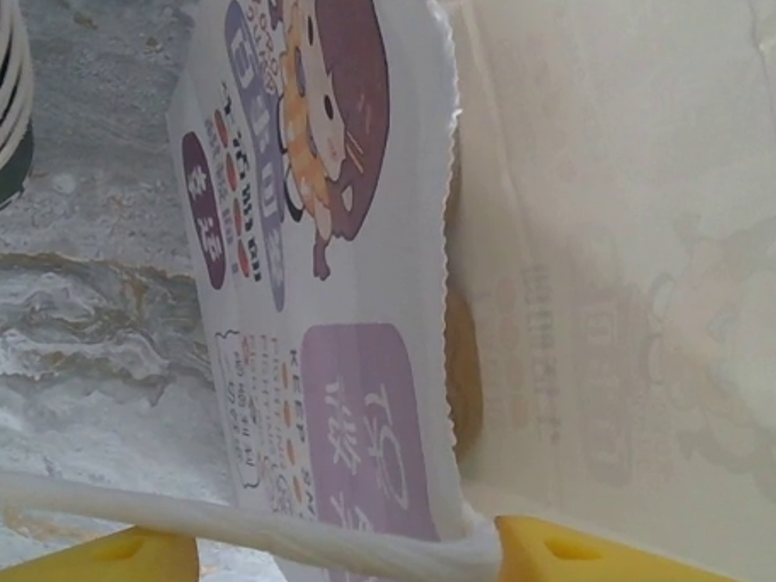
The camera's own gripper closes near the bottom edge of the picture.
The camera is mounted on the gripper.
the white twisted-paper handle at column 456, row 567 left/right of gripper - right
